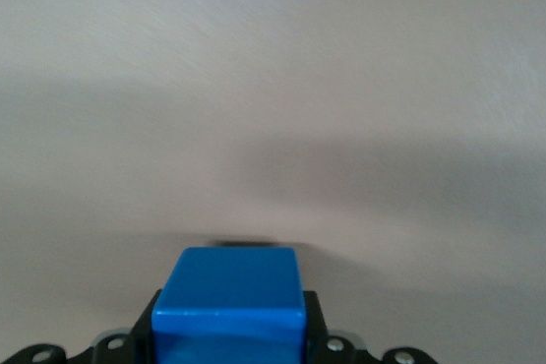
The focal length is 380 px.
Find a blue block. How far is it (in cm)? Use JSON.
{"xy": [229, 309], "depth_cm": 12.5}
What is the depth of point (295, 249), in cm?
18.0
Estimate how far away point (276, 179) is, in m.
0.174
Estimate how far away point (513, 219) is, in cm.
16.7
